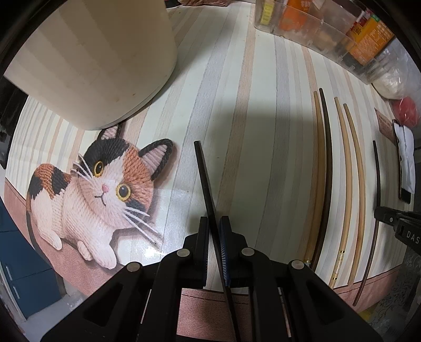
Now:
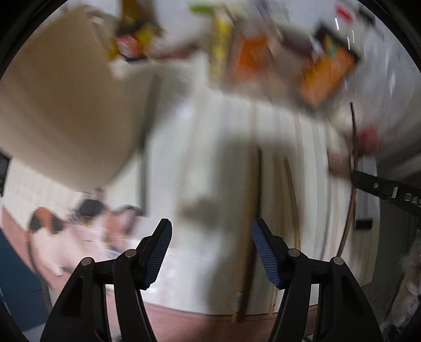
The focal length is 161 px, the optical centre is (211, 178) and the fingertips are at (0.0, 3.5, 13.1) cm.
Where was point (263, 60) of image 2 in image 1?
[311, 8]
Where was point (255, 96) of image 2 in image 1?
[304, 44]
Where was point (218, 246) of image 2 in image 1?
[290, 193]
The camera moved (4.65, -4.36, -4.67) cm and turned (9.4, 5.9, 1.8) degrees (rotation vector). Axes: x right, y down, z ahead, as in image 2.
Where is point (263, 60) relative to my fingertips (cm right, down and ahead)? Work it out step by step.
Same point in image 1: (311, 8)
Lens distortion: too large to triangulate
Estimated depth ≈ 19.6 cm
Right of the camera ≈ 8.3 cm
Down from the camera ≈ -18.9 cm
Offset = (right, down, depth) - fingertips = (8.3, -18.9, 19.6) - (0.0, 3.5, 13.1) = (8.3, -22.4, 6.5) cm
Would the fingertips close on that exact spot? no
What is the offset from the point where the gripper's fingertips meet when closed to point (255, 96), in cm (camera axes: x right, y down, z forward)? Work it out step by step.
Same point in image 1: (304, 44)
Lens distortion: too large to triangulate
Estimated depth ≈ 23.8 cm
Right of the camera ≈ 7.3 cm
Down from the camera ≈ -13.7 cm
Offset = (right, down, depth) - fingertips = (7.3, -13.7, 23.8) - (0.0, 3.5, 13.1) = (7.3, -17.2, 10.7) cm
Would the fingertips close on that exact spot? no
